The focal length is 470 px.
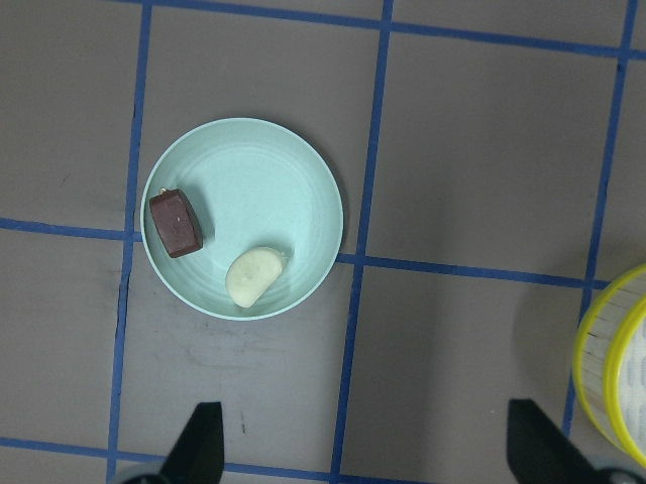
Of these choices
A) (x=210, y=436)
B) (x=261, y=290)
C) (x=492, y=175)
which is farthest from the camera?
(x=492, y=175)

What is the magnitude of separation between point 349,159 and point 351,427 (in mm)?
285

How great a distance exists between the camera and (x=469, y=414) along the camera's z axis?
50.0cm

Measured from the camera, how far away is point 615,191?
1.588 ft

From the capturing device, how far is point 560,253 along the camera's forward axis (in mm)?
489

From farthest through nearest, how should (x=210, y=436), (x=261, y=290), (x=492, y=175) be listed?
(x=492, y=175) > (x=261, y=290) > (x=210, y=436)

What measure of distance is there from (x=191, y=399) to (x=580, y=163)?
1.574 feet

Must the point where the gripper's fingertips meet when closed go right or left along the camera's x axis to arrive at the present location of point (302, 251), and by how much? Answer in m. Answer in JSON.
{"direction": "left", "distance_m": 0.038}

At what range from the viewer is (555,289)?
0.49 meters

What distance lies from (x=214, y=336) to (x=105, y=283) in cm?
12.7

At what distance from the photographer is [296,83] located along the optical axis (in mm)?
479

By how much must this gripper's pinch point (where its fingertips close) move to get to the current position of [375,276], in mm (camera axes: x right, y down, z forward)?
(39, -21, 331)

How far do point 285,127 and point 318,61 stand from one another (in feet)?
0.27

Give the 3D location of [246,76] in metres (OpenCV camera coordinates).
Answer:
(-0.083, -0.169, 0.478)

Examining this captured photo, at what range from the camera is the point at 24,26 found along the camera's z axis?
1.559 ft

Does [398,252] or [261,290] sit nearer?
[261,290]

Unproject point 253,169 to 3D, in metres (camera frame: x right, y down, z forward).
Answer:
(-0.076, -0.074, 0.482)

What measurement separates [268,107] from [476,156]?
22.0 cm

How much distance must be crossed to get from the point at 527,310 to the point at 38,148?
538 mm

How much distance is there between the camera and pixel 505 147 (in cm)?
48.2

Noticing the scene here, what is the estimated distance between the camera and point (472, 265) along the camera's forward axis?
19.29 inches

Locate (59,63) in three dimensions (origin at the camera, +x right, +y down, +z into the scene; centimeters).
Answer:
(-27.6, -18.3, 47.8)

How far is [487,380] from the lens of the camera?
49.8 centimetres

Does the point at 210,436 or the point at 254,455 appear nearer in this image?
the point at 210,436

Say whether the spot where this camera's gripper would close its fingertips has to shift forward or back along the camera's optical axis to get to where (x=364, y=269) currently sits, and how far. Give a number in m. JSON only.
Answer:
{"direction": "forward", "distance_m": 0.331}

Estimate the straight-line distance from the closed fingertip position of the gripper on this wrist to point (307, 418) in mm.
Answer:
368

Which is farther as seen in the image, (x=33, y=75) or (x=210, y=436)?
(x=33, y=75)
